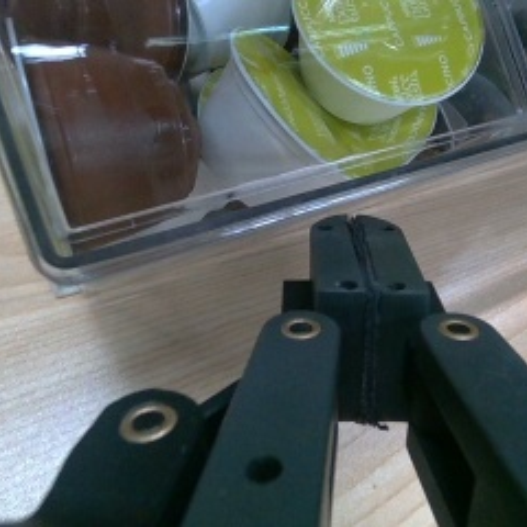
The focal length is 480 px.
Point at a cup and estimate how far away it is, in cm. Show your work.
Position in the image: (389, 51)
Edges: (301, 62), (477, 62)
Apparent size = 477 - 301 = 176 px
True size ≈ 4.8 cm
Distance from the camera = focal length × true size / apparent size = 480 × 4.8 / 176 = 13.1 cm
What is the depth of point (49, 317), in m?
0.155
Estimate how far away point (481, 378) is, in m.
0.066
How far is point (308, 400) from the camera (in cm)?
6.2
